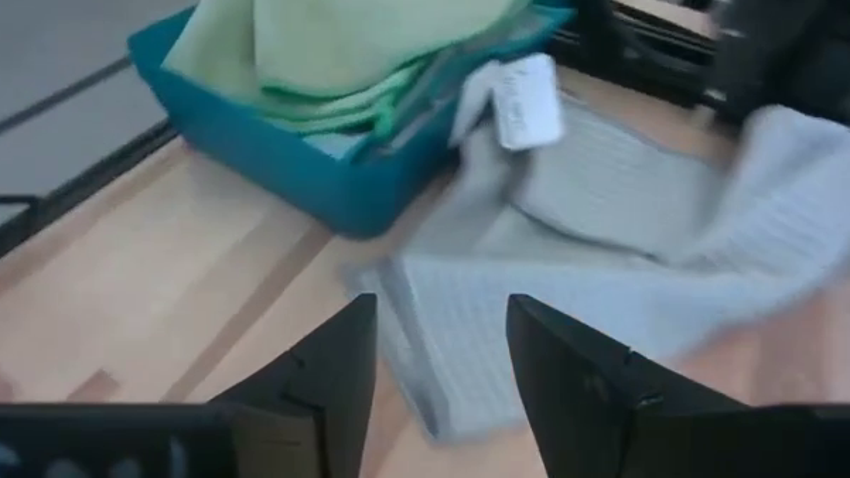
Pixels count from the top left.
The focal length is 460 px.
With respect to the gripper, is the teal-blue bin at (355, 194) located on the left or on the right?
left

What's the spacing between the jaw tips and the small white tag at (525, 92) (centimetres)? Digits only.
19.3

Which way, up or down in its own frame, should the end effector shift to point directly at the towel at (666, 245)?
down

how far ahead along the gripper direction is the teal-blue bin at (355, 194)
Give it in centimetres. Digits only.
12.8

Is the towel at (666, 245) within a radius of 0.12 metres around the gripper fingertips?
No

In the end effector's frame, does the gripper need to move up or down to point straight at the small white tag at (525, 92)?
up

